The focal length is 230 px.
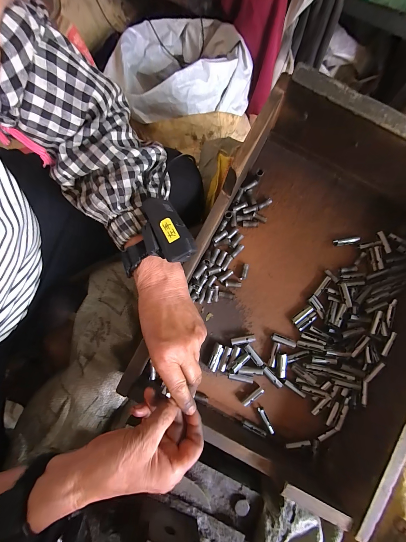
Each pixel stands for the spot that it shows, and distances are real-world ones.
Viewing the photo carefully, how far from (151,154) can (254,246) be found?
0.193 metres

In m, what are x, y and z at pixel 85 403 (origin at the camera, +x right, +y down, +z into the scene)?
(-0.166, 0.189, 0.310)

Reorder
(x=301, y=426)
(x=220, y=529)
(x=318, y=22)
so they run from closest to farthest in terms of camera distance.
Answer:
(x=220, y=529) → (x=301, y=426) → (x=318, y=22)

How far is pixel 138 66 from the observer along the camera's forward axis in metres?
0.661

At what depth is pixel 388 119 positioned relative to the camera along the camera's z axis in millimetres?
275

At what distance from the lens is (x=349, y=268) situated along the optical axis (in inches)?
13.79

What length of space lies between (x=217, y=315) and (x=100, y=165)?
24.5 cm

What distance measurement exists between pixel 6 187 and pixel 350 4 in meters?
0.792

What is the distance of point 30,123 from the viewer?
220 millimetres

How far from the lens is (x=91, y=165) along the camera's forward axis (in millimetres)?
250

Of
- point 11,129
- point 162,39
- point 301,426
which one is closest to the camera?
point 11,129

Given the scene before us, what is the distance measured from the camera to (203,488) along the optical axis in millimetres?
272

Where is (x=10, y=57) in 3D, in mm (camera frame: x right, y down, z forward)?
(-144, -159, 185)

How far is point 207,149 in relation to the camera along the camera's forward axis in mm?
438

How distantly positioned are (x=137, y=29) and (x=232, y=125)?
1.153ft

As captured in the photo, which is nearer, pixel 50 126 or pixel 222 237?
pixel 50 126

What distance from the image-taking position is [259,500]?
0.275 metres

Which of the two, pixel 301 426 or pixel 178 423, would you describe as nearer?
pixel 178 423

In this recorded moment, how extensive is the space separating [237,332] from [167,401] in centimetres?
14.8

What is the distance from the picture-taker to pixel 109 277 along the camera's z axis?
13.91 inches

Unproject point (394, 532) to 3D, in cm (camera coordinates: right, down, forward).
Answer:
(29.6, 40.4, 31.3)

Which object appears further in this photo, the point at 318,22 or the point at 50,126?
the point at 318,22
